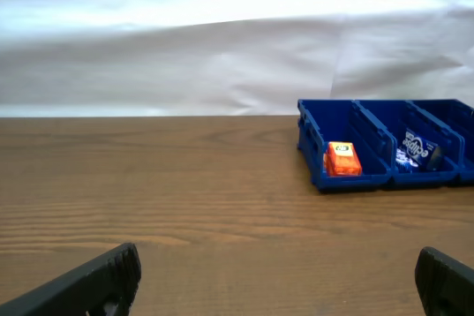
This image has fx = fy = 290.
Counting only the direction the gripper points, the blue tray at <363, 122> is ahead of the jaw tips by thirty-six centimetres.
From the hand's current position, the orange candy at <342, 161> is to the right.
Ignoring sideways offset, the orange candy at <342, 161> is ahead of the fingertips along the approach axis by twenty-eight centimetres.
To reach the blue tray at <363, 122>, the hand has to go right.
